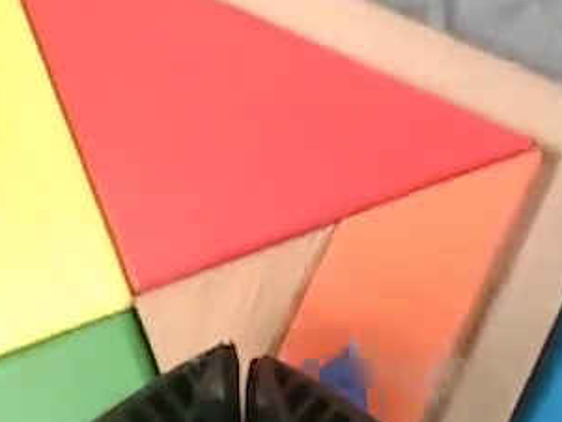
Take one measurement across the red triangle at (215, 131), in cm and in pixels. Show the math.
Actual span ≈ 4.7 cm
Endpoints: (147, 288), (264, 23)
Span in pixels = √((264 - 147)² + (288 - 23)²) = 290 px
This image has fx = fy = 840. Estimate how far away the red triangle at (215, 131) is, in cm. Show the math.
Distance from the camera = focal length · actual span / span in pixels = 840 · 4.7 / 290 = 13.6 cm
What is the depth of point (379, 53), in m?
0.136
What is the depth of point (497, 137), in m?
0.135
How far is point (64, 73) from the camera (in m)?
0.136
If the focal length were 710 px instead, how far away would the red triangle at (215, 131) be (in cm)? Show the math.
Distance from the camera = focal length · actual span / span in pixels = 710 · 4.7 / 290 = 11.5 cm
